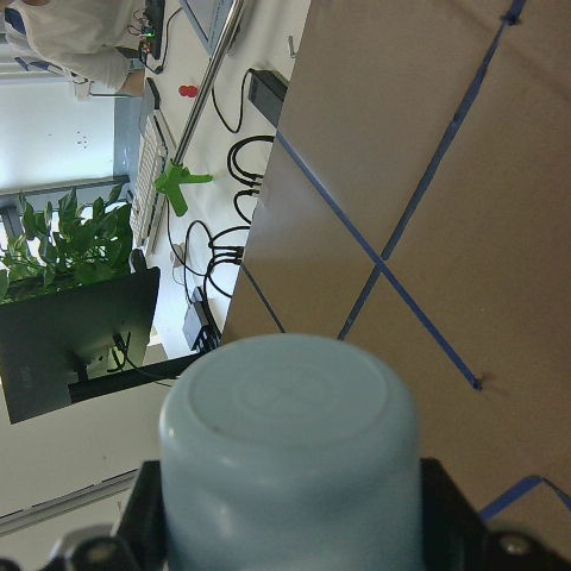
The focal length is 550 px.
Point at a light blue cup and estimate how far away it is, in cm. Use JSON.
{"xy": [290, 455], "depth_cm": 10.2}
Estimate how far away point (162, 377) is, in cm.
123.5
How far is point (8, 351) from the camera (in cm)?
104.5
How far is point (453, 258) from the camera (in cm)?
48.9
